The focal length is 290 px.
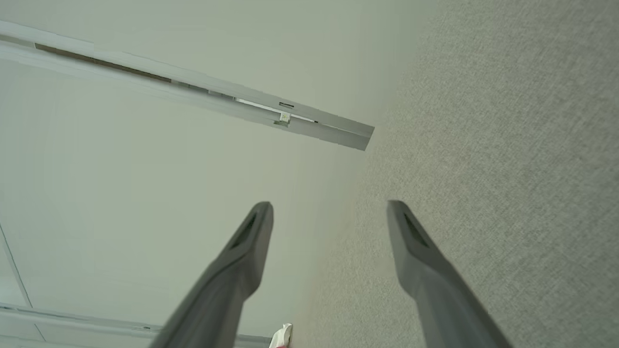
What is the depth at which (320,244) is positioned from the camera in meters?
0.981

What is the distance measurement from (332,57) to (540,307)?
0.628 metres

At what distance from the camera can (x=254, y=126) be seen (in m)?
0.762

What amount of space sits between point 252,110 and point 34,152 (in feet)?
2.008

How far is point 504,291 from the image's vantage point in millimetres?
159

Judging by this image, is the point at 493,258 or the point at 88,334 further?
the point at 88,334

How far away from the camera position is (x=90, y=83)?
0.698m

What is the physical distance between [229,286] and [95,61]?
2.638 feet

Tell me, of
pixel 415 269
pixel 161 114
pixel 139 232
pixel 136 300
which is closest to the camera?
pixel 415 269

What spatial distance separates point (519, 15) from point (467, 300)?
22.2cm

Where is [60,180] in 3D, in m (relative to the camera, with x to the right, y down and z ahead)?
(-0.711, 0.019, 0.834)

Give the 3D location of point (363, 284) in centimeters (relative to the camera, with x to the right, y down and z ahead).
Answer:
(6.2, 12.7, 32.5)

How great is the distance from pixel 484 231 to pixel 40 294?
153.4 centimetres

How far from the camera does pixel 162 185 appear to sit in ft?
2.787

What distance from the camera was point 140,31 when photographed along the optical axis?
638mm

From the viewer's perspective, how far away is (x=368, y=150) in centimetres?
44.0

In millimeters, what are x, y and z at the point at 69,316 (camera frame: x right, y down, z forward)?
(-988, 588, 1167)

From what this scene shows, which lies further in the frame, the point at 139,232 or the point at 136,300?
the point at 136,300

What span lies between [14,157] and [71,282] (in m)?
0.527

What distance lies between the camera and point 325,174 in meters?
0.842

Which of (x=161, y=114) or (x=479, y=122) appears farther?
(x=161, y=114)

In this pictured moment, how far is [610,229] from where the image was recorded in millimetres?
118

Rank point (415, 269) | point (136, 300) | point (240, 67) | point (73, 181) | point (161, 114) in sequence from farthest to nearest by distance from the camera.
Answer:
point (136, 300)
point (73, 181)
point (161, 114)
point (240, 67)
point (415, 269)
